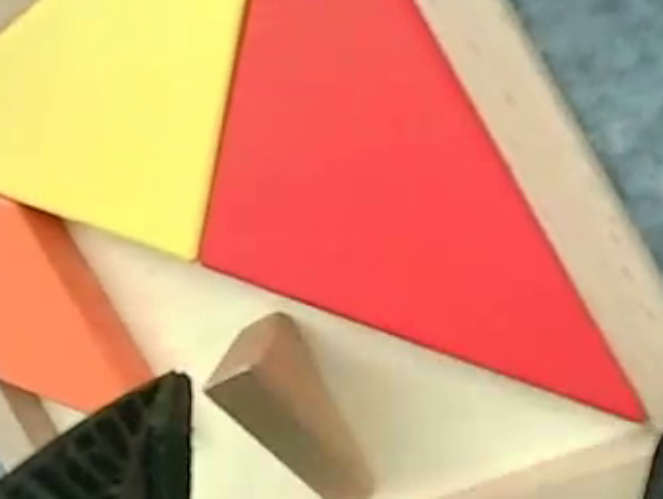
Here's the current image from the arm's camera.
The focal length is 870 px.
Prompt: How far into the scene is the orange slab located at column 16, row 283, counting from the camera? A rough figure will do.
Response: ~150 millimeters.

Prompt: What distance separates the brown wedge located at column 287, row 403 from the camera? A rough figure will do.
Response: ~130 millimeters.

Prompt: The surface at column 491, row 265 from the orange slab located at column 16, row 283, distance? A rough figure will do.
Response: ~83 millimeters.

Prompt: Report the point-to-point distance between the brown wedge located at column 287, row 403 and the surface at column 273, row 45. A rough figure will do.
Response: ~52 millimeters.

